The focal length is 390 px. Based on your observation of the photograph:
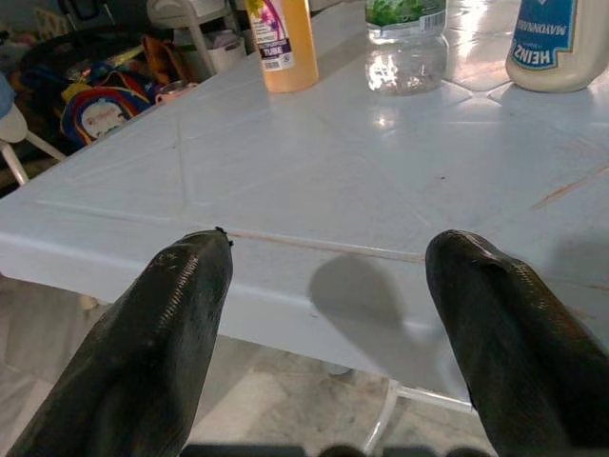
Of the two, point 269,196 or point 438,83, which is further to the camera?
point 438,83

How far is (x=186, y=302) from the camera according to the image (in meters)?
0.070

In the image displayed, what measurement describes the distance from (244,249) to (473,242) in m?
0.119

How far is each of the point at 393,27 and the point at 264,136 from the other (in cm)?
12.1

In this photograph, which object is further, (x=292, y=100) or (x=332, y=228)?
(x=292, y=100)

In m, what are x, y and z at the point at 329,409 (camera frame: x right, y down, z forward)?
(0.054, 0.423, 0.888)

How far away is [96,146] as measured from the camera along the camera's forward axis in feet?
1.139

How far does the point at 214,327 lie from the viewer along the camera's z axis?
0.093m

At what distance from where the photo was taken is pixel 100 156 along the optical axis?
32.4 centimetres

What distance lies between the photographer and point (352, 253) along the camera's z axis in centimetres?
16.9

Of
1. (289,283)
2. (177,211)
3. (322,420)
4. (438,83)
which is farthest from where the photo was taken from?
(322,420)

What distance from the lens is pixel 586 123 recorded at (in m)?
0.230

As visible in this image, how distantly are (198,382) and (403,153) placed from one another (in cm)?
19.2

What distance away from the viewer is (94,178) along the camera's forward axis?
0.944 feet

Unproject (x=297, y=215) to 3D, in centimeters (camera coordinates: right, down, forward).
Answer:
(-0.5, -0.6, 20.0)

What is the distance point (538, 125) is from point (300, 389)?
2.790ft

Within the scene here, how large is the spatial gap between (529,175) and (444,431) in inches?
30.99

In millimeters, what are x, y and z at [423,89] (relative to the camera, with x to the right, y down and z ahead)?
(94, -110, 306)

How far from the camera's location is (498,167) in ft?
0.674

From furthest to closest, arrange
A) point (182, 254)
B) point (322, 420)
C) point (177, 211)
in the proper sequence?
point (322, 420) > point (177, 211) > point (182, 254)

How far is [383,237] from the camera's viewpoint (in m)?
0.174

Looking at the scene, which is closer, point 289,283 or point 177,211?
point 289,283

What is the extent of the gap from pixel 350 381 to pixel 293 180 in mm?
814
